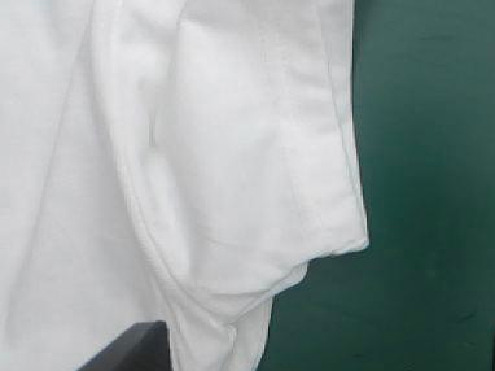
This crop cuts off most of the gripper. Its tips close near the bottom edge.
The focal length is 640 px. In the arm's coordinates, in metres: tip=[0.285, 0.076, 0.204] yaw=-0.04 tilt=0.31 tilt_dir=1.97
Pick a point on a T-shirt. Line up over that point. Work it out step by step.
T-shirt: at (132, 149)
Spot straight below the gripper: (365, 256)
Offset right in the picture ≈ -0.091 m
Offset up in the picture ≈ 0.038 m
Picture right, in the arm's axes = (cos(yaw), sin(yaw)) = (cos(-0.04), sin(-0.04)) = (0.999, -0.040)
Picture up, in the arm's axes = (-sin(yaw), cos(yaw)) = (0.040, 0.999)
Move = offset right * picture right + offset up * picture up = -0.091 * (0.999, -0.040) + 0.038 * (0.040, 0.999) = (-0.089, 0.042) m
Goal = tip + move = (0.285, 0.076) + (-0.089, 0.042) = (0.196, 0.118) m
Distance to move = sqrt((-0.089)^2 + 0.042^2) = 0.098 m
Lined up before moving (within 0.02 m)? 0.098 >= 0.02, so no
